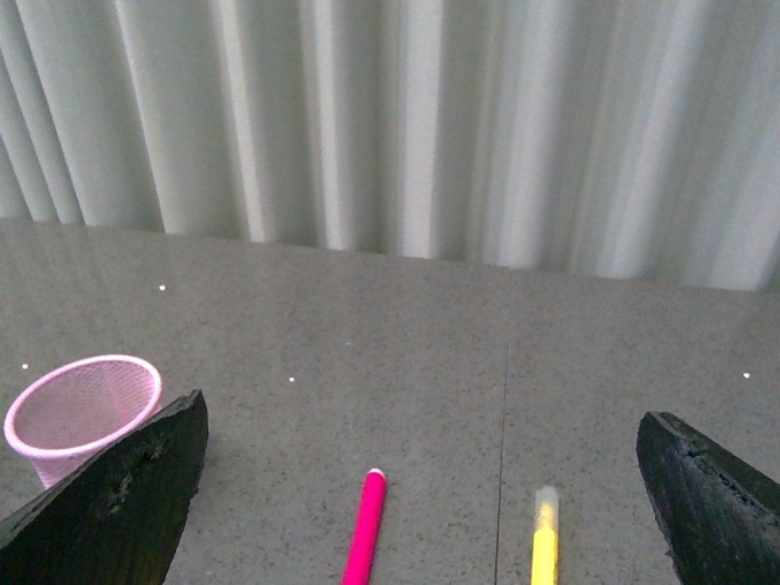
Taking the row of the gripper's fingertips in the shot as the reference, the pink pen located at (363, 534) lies below it.
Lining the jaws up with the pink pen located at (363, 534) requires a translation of 1.9 centimetres to the left and 23.0 centimetres down.
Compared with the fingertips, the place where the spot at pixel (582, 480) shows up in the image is lower.
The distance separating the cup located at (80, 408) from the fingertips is 34.1 centimetres.
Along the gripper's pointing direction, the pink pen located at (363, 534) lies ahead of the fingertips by 14.5 centimetres.
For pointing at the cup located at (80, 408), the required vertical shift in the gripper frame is down.
